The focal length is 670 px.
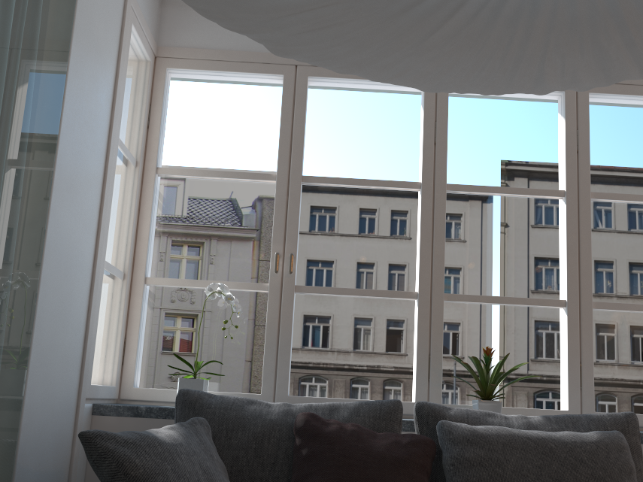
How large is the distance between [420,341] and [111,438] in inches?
59.9

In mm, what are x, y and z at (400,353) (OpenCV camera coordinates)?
(6814, 9737, 56801)

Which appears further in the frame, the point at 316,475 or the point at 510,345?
the point at 510,345

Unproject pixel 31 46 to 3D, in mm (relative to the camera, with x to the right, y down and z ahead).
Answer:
(-845, -564, 1996)

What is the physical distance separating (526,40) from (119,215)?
32206 mm

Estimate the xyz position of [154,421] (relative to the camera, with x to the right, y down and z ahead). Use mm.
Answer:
(-660, 713, 2599)

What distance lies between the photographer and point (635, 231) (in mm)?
49170

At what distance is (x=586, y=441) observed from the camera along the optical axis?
2.17 meters

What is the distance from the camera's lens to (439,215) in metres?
3.13

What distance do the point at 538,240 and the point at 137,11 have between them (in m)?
52.5

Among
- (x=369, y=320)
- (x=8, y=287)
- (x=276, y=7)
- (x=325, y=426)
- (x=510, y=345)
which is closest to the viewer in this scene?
(x=276, y=7)

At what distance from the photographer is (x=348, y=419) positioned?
231 cm

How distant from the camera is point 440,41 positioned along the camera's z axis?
1.10 m

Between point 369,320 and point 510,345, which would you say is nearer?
point 510,345

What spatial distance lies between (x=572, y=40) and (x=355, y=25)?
347 millimetres

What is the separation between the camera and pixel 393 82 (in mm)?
1378

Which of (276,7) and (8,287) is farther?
(8,287)

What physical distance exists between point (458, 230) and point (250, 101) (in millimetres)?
31200

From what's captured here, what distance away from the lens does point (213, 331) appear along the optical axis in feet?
196

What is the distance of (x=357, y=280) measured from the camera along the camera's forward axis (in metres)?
59.3

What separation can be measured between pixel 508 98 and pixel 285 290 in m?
34.6

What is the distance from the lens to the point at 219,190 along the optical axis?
62.0 metres

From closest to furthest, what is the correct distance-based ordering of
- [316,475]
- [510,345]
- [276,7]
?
[276,7] < [316,475] < [510,345]
